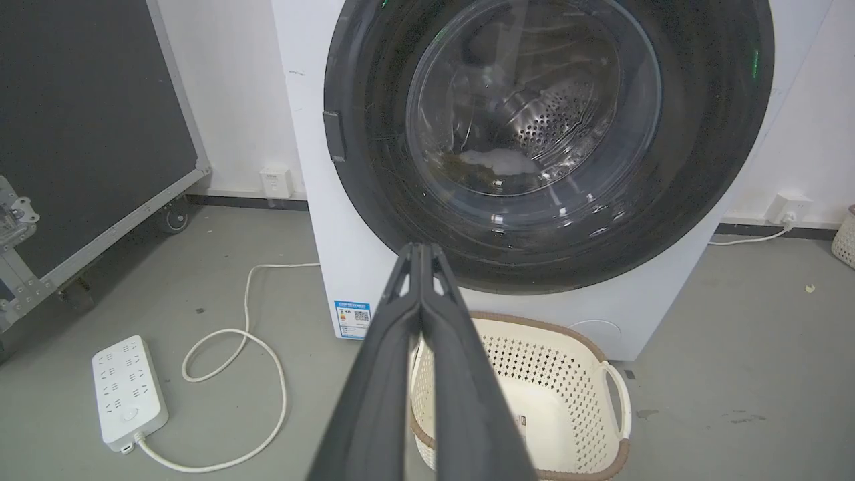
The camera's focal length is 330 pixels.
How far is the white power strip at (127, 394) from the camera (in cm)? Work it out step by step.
Physical span ≈ 10.9 cm
Edge pixels: (97, 404), (159, 385)
Span in the image = √((159 − 97)² + (404 − 385)²) = 65 px
Distance = focal length × physical span / span in the image = 330 × 10.9 / 65 = 55.3 cm
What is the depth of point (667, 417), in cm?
58.2
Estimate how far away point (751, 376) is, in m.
0.644
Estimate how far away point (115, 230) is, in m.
0.799
